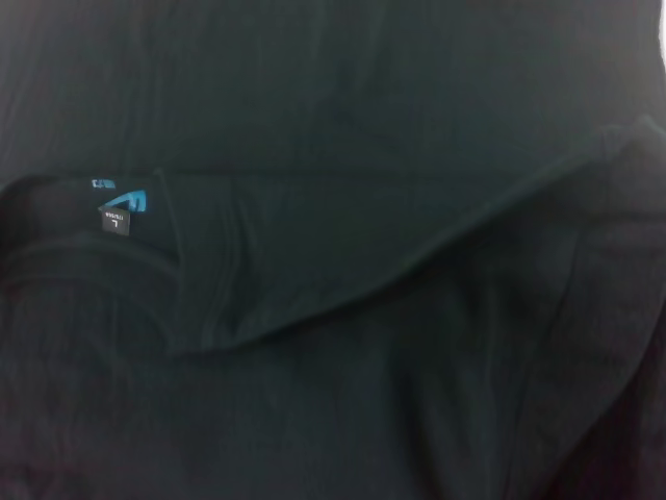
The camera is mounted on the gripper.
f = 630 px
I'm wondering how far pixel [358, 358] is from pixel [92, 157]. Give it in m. 0.220 m
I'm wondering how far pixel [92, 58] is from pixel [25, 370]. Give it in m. 0.200 m
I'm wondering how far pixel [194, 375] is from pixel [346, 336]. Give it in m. 0.077 m
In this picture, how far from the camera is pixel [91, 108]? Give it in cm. 38.9 cm
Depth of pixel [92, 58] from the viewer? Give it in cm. 40.8 cm
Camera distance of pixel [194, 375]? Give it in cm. 28.0 cm
